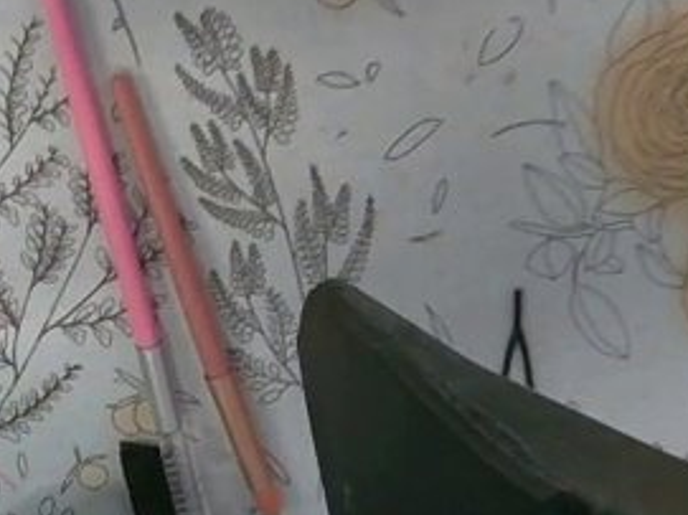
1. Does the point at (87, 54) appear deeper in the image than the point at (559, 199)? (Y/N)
N.
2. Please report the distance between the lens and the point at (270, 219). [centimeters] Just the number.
22.8
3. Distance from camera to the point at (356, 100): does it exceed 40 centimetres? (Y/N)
N.
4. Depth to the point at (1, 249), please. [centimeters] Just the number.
21.9
